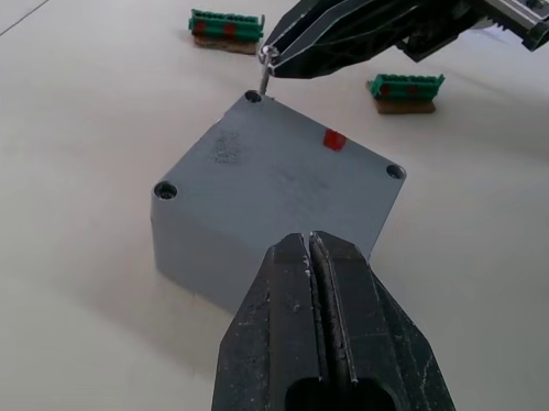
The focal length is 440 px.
What's the depth to the lid at pixel (283, 170)?
Answer: 167 millimeters
What is the true 3D distance from pixel (533, 40) to the lid at pixel (283, 170)?
Answer: 96 millimeters
Estimate the camera's range to pixel (250, 321).
Answer: 67 millimeters
